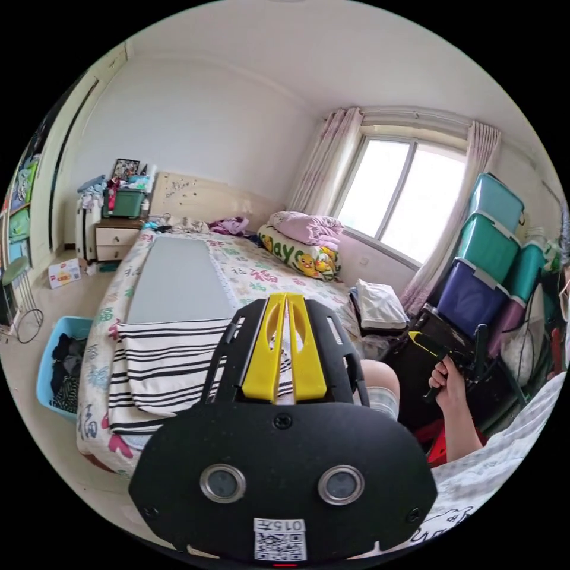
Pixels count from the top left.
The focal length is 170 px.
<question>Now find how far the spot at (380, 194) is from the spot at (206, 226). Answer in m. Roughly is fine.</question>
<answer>2.2 metres</answer>
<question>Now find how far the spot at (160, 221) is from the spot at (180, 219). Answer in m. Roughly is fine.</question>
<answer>0.3 metres</answer>
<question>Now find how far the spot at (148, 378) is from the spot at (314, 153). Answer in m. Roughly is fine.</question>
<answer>3.0 metres</answer>
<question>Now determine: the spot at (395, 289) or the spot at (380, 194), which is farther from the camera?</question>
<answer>The spot at (380, 194)</answer>
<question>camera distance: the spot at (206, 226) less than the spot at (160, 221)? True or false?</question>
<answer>False</answer>
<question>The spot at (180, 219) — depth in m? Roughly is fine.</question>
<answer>1.6 metres</answer>
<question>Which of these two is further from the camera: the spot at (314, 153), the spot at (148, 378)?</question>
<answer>The spot at (314, 153)</answer>
